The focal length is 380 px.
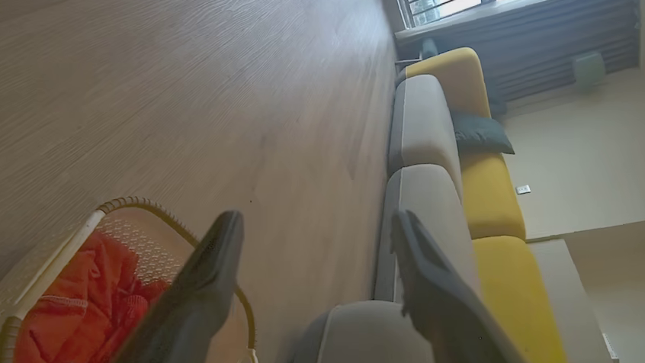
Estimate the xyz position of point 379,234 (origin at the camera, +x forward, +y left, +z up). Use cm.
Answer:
(172.5, -25.9, -24.5)

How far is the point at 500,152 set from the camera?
277.5 cm

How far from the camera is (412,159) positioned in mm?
2082

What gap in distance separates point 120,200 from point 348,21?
200.5 centimetres

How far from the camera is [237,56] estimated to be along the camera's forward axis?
974mm

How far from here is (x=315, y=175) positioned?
124.4 centimetres

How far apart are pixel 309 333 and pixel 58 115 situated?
2.115ft

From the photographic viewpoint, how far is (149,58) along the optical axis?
0.694 m

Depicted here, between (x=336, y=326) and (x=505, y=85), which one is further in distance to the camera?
(x=505, y=85)

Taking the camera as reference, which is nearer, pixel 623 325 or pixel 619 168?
pixel 623 325

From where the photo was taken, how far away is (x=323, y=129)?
4.611 feet

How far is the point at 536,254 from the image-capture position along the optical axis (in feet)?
7.797

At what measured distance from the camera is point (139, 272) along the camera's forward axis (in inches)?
20.22

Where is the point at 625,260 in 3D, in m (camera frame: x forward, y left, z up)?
(2.497, -2.080, -0.544)

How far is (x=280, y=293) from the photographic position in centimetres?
91.3

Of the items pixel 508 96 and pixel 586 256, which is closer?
pixel 586 256

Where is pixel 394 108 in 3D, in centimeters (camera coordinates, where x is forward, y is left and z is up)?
(267.5, -51.3, 52.2)

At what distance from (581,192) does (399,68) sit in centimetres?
174.0

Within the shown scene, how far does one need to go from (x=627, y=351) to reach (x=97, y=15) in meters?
2.870

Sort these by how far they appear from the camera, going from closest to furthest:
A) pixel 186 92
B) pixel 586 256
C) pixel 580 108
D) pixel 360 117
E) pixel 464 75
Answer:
pixel 186 92 < pixel 360 117 < pixel 586 256 < pixel 464 75 < pixel 580 108

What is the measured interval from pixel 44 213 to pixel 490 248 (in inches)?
84.27

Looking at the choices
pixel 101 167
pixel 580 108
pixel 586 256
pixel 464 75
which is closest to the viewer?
pixel 101 167

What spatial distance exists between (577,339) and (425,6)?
10.454 feet
